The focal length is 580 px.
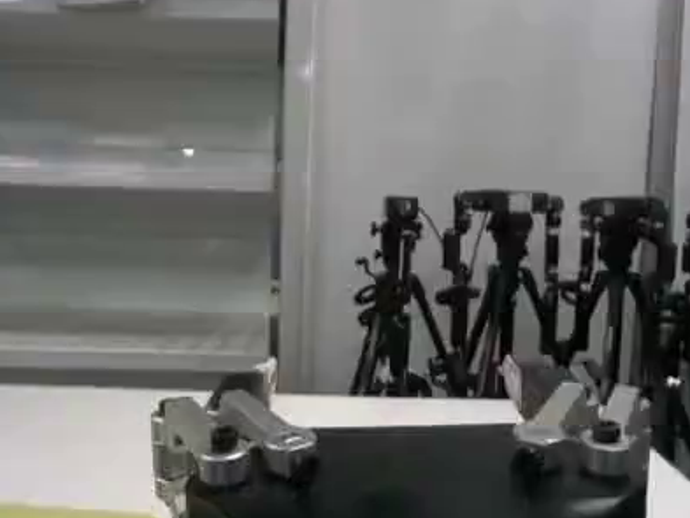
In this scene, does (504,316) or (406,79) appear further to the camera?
(406,79)

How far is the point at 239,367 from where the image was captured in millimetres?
1178

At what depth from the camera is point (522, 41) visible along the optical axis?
5.676 ft

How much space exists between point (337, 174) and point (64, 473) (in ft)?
4.330

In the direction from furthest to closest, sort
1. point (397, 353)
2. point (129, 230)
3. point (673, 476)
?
1. point (129, 230)
2. point (397, 353)
3. point (673, 476)

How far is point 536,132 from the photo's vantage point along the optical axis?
175.2 cm

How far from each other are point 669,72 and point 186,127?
1452 mm

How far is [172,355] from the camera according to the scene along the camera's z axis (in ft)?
3.918

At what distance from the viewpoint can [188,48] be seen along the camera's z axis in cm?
139.7

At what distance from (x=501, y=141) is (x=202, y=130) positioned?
87.6 cm

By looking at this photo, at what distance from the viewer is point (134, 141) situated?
158.8 centimetres

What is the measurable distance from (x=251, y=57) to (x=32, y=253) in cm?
76.8

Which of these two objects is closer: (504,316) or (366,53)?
(504,316)

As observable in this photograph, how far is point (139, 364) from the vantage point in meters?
1.195

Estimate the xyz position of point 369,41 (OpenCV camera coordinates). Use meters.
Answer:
(0.074, -0.647, 1.722)

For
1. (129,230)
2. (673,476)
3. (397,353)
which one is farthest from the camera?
(129,230)

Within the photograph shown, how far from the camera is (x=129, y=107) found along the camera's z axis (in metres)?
1.582

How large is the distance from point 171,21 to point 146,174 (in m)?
0.324

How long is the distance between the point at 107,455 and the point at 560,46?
1.688 meters

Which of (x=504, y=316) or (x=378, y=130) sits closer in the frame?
(x=504, y=316)

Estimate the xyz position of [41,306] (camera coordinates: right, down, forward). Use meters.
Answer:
(-0.797, 0.124, 1.577)

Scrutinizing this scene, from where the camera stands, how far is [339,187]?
5.748ft

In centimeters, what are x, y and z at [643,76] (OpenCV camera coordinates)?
(92.8, -56.8, 174.0)
